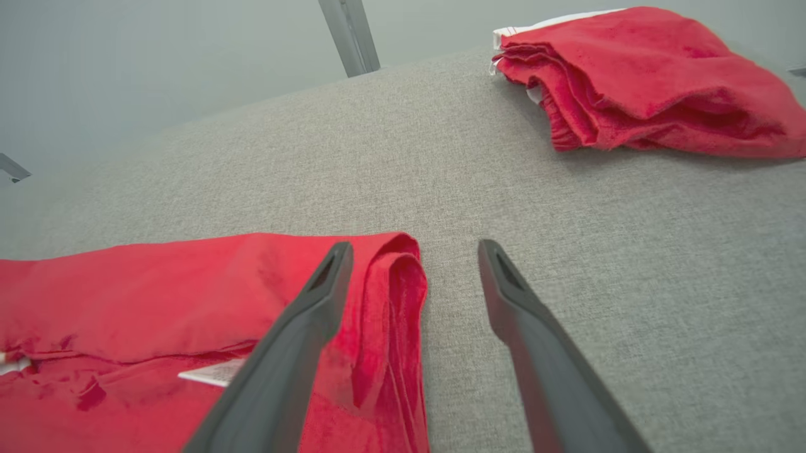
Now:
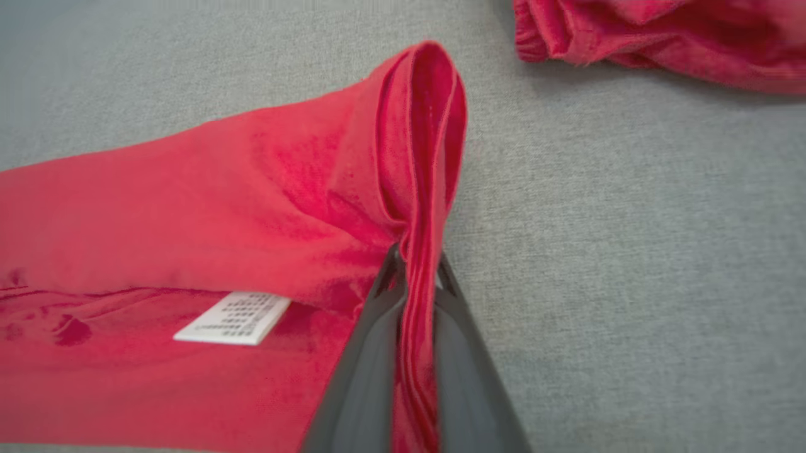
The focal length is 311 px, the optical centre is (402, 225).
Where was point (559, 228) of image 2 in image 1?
[613, 272]
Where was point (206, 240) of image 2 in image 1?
hidden
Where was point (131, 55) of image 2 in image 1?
[235, 159]
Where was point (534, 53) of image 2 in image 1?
[568, 144]
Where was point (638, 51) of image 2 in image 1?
[646, 137]
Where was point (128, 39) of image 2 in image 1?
[231, 147]
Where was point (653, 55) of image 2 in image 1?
[659, 139]
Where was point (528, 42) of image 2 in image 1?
[562, 137]
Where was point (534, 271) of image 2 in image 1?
[600, 307]
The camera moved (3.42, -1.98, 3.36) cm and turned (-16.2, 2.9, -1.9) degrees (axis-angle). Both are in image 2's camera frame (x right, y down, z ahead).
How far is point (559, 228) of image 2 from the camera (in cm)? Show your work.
In image 1: (613, 272)
Lens distortion: small
With the camera's turn undone = (613, 272) rotated by (16.2, -2.9, 1.9) degrees = (590, 190)
Shift in y = 190 − 228 = -38 px
Pixels from centre = 190 − 225 = -35 px
Depth = (focal length × move down − pixels from centre × move ahead) / shift = (311 × (-1.98) − (-35) × 3.36) / (-38) = (-615.78 − (-117.6)) / (-38) = -498.18 / (-38) = 13.1 cm
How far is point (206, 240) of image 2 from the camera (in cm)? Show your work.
In image 1: hidden, so can't triangulate
Depth ≈ 13.7 cm
